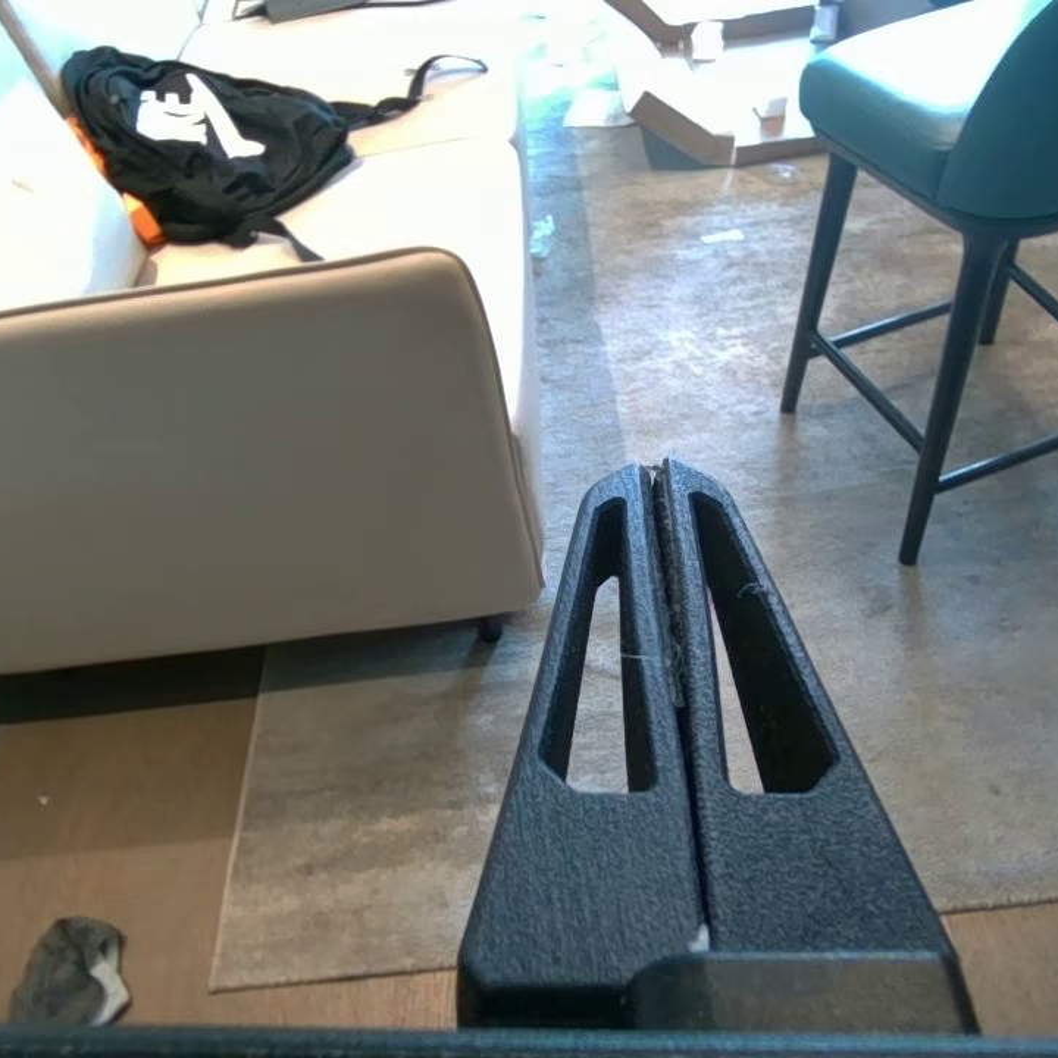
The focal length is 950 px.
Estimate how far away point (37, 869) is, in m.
1.240
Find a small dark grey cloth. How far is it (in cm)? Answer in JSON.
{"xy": [68, 974], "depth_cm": 111.2}
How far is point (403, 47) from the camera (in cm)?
187.0
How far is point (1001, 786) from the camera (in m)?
1.158
